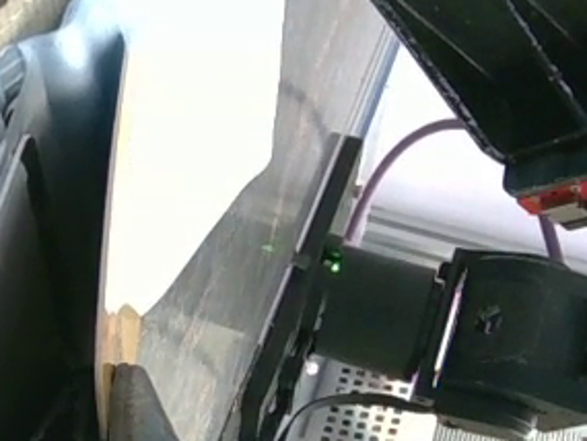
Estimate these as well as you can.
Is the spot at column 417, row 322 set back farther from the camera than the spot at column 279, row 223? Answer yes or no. Yes.
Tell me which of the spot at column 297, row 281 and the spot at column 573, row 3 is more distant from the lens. The spot at column 297, row 281.
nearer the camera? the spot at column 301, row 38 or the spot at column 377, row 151 The spot at column 301, row 38.
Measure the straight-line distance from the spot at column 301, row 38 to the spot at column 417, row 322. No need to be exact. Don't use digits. Twenty centimetres.
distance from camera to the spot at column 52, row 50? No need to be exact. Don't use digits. Eleven centimetres.
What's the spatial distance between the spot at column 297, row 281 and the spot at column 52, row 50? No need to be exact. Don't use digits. Thirty-six centimetres.
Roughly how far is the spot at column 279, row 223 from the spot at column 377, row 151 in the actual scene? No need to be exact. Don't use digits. Thirty-five centimetres.
